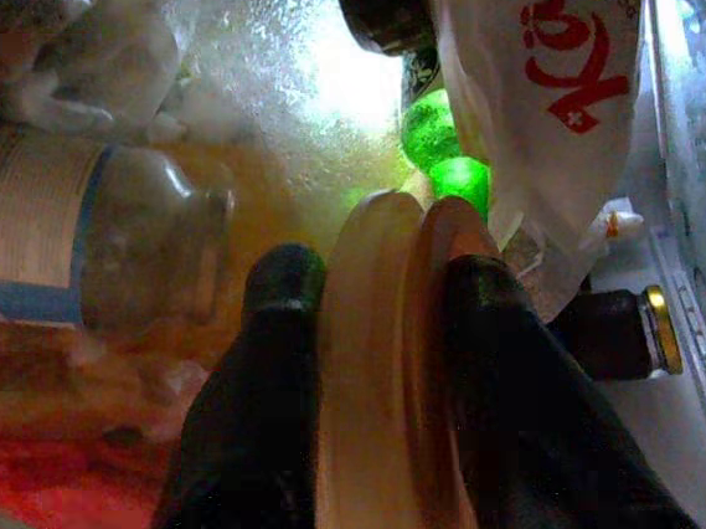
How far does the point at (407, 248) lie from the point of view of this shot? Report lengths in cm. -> 8.9
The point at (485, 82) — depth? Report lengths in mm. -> 209
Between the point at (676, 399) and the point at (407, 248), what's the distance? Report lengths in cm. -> 44.6
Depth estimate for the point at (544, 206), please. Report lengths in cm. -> 23.6
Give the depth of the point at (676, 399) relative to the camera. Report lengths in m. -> 0.431
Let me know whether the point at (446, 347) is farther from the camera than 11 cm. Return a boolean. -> False
